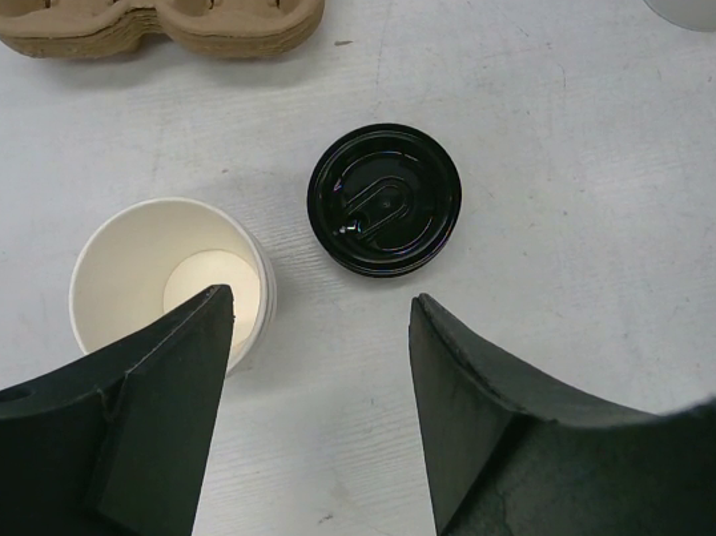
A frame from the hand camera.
> For a two-finger grasp, how wide is the black lid?
~3 inches
> Can you measure the lidless tan paper cup at <169, 248> to the black lid at <385, 188>?
~5 inches
> what depth is the lidless tan paper cup at <169, 248> at
~11 inches
